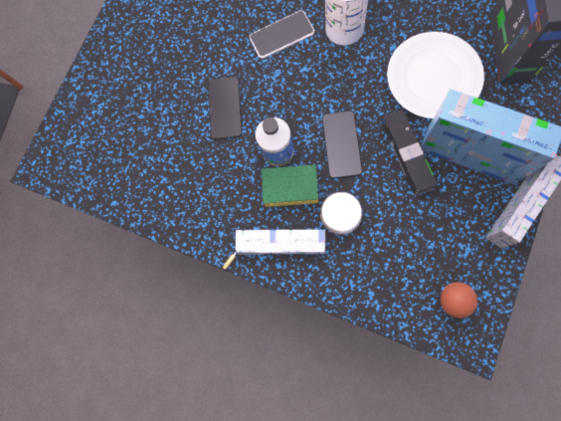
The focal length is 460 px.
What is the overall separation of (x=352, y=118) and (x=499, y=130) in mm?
309

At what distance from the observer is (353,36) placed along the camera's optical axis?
100.4cm

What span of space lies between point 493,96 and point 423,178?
0.258 meters

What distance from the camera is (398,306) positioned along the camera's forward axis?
2.975ft

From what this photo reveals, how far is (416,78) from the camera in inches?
39.17

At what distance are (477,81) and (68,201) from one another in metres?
0.934

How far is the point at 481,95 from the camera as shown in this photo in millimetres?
977

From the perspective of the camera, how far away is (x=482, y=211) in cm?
92.7

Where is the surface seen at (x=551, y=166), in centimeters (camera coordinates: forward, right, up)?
(84.2, 50.7, 8.2)

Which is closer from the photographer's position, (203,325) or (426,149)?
(426,149)

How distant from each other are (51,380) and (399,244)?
4.244 ft

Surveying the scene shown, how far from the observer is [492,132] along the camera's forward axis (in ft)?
2.564

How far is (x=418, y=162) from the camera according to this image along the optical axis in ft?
3.030

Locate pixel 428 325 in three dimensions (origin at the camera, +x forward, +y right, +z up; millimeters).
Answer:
(894, 291, -227)

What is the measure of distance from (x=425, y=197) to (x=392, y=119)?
176 millimetres

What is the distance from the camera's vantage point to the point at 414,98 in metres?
0.982

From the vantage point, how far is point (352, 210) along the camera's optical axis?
0.919 m

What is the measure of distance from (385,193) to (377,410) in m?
0.825

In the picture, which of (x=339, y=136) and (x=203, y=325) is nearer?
(x=339, y=136)

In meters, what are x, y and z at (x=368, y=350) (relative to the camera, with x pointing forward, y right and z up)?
(1.474, 0.286, -0.453)
